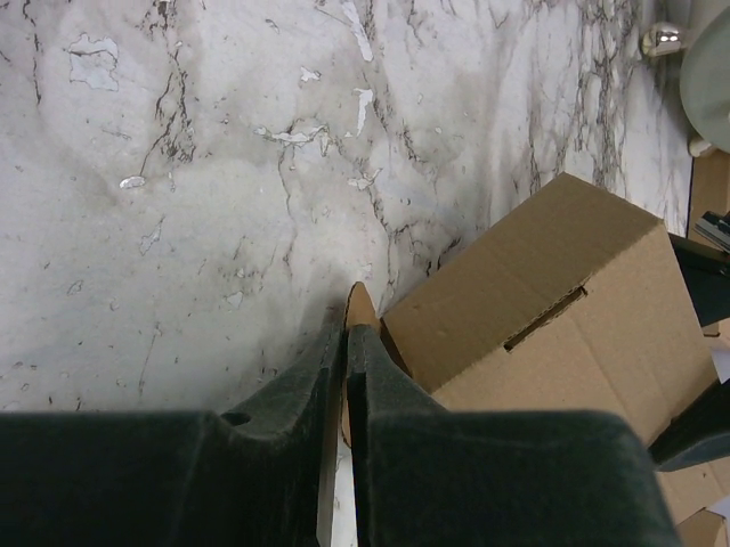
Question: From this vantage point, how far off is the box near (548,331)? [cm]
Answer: 13.9

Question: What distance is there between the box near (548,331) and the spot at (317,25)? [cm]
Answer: 13.3

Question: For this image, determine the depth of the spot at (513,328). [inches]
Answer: 5.4

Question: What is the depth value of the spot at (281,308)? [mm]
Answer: 154

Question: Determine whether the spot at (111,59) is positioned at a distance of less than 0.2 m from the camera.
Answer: yes

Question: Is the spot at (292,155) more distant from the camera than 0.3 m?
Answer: no

